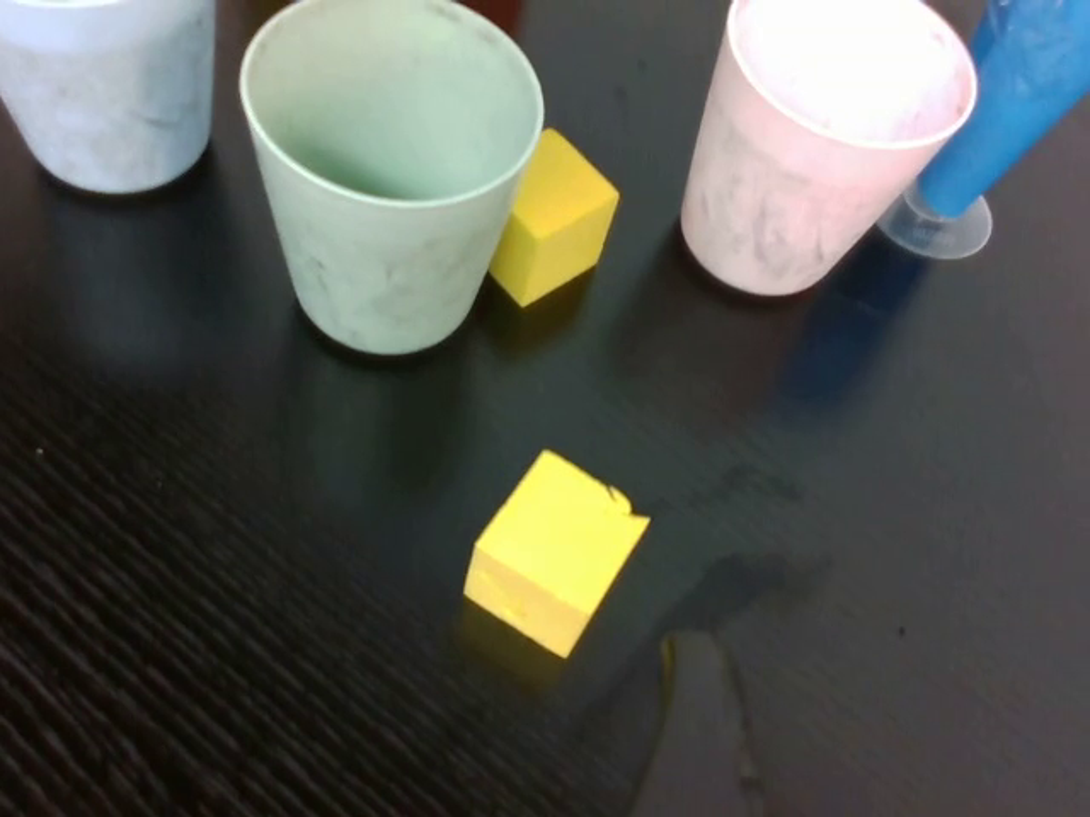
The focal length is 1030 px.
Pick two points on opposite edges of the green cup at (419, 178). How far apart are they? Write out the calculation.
True size ≈ 7.0 cm
Endpoints: (263, 178), (522, 178)
Apparent size = 522 − 263 = 259 px
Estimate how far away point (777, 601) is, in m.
0.327
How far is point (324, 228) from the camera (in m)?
0.280
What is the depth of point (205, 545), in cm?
30.2
